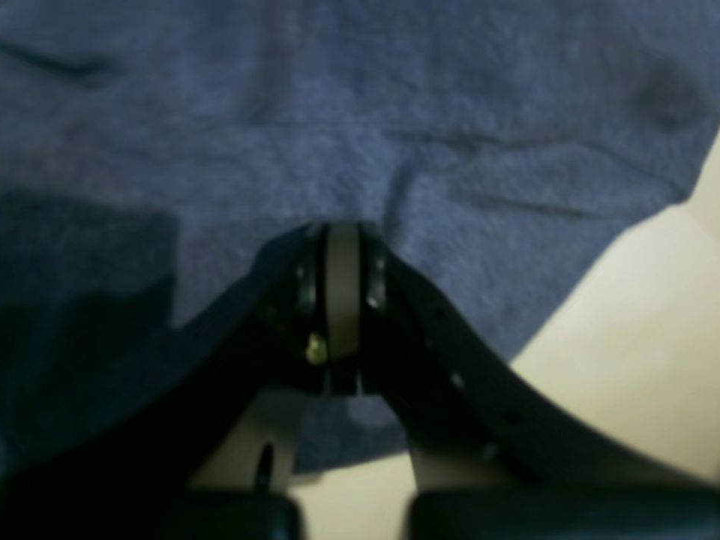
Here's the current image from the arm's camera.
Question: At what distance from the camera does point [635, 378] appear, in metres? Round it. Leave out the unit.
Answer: 0.21

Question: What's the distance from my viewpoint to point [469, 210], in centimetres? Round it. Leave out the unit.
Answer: 13

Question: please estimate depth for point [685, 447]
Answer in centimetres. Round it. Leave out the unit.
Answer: 27

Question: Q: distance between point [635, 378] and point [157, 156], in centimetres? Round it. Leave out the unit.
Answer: 24

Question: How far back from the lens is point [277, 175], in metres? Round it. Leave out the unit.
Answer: 0.11

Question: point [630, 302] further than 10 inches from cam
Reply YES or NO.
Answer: NO.

